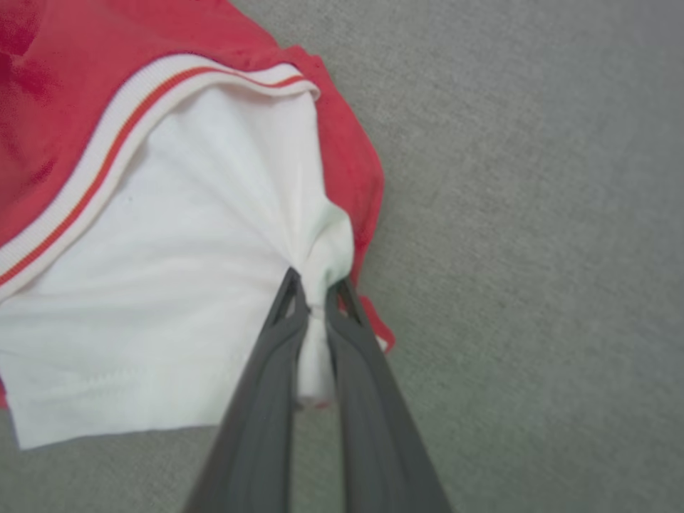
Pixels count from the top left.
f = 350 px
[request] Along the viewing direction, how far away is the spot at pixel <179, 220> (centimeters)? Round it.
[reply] 13 cm.
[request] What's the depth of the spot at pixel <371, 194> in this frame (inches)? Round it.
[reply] 6 in.
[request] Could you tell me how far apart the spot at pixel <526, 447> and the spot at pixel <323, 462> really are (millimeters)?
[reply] 79 mm.
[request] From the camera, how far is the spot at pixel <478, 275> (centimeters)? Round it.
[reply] 15 cm.
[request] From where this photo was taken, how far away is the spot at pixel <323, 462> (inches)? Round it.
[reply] 5 in.
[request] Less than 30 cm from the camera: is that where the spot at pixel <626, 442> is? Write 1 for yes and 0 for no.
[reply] 1
